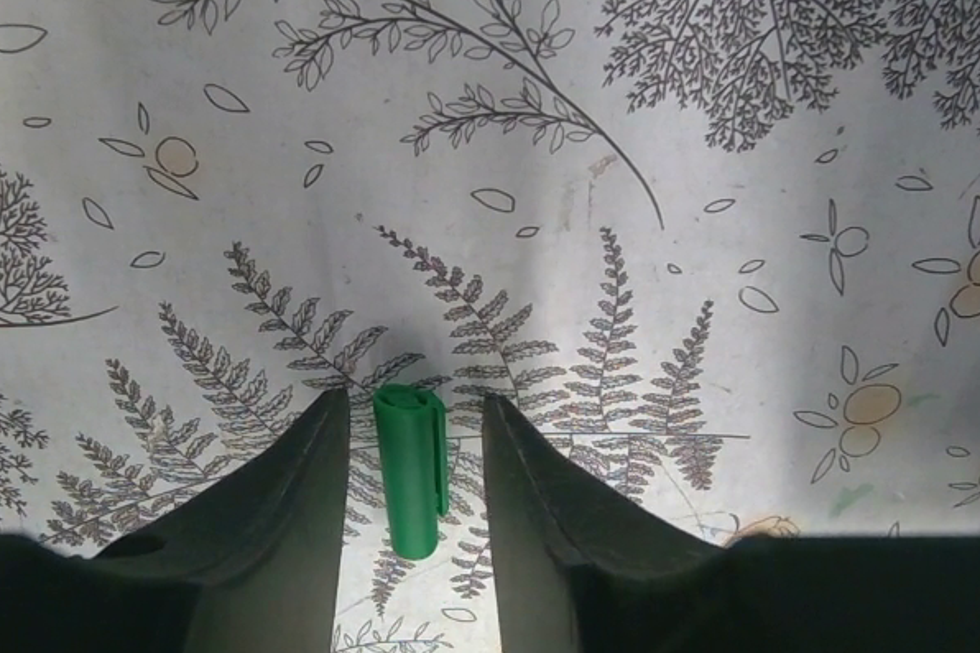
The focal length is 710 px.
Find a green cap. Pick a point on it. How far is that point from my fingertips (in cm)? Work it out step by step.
Where the fingertips would meet: pixel (418, 407), depth ≈ 14.9 cm
Green cap: pixel (408, 410), depth ≈ 14.2 cm
Forward = object depth - fingertip depth = 14.2 - 14.9 = -0.7 cm
Right of the fingertips ≈ -0.2 cm
Down from the fingertips ≈ 0.0 cm
Total distance = √(forward² + right² + down²) = √((-0.7)² + (-0.2)² + 0.0²) = 0.7 cm
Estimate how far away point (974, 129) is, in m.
0.131
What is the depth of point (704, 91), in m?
0.125
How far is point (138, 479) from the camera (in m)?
0.157
